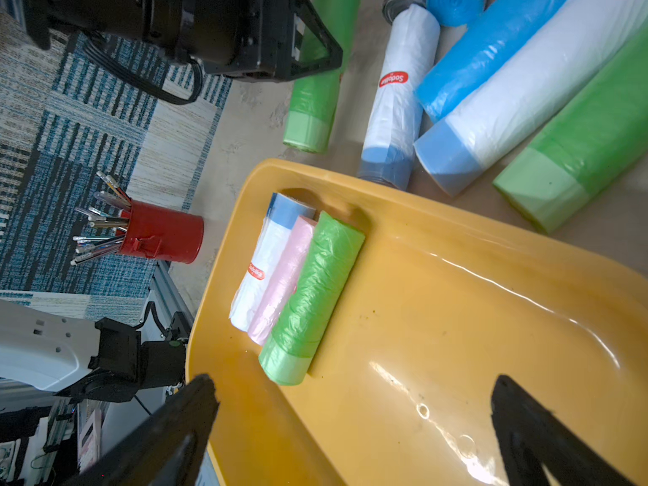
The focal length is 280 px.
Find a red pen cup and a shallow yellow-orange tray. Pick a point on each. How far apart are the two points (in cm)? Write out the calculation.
Red pen cup: at (165, 233), depth ≈ 50.2 cm
Shallow yellow-orange tray: at (468, 300), depth ≈ 20.2 cm
Offset in the image plane ≈ 41.6 cm
Depth offset = 50.2 - 20.2 = 30.0 cm
Straight-line distance = √(offset in the image plane² + depth offset²) = √(41.6² + 30.0²) = 51.3 cm
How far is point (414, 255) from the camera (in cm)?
23.7
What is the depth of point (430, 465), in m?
0.197
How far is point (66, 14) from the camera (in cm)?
14.9
